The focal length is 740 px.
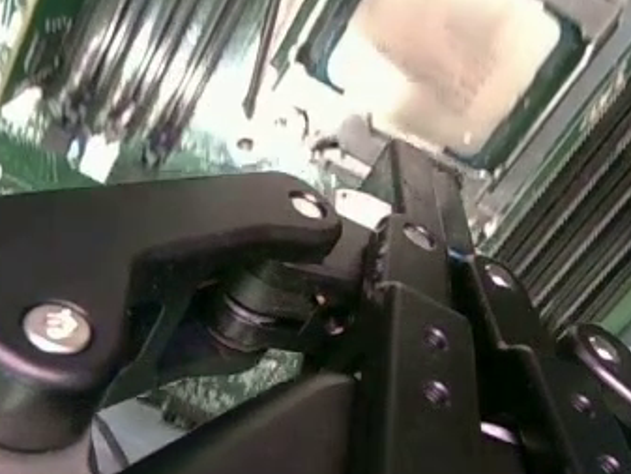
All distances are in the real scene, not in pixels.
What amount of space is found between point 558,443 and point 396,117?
0.106 metres

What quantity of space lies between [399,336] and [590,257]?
0.406ft

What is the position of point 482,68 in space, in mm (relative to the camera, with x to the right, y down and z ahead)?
(39, -39, 171)

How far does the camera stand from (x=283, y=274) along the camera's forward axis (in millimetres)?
111

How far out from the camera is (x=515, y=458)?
0.093 metres

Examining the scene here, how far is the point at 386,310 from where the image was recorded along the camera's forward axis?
9.8 cm

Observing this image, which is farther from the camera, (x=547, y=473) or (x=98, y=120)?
(x=98, y=120)

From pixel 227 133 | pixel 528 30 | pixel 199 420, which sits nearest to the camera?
pixel 528 30

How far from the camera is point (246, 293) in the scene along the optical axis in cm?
11.1

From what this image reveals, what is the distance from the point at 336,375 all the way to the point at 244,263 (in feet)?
0.076

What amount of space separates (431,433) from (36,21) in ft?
0.394

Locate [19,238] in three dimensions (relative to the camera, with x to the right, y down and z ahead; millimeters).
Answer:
(-32, 0, 82)

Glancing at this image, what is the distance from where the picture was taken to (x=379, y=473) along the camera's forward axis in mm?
71

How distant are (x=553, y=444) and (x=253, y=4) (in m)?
0.125

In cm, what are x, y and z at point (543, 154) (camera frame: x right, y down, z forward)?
(5.8, -2.1, 18.5)

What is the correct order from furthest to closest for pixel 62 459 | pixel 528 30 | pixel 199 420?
pixel 199 420 → pixel 528 30 → pixel 62 459

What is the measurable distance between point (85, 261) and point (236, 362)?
0.036 meters

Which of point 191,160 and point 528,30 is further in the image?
point 191,160

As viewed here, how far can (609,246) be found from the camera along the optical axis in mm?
196

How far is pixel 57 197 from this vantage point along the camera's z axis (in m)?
0.091

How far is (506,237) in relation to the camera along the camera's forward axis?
19.8 centimetres

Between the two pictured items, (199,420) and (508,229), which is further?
(199,420)

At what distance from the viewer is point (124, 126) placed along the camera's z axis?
18.5 cm
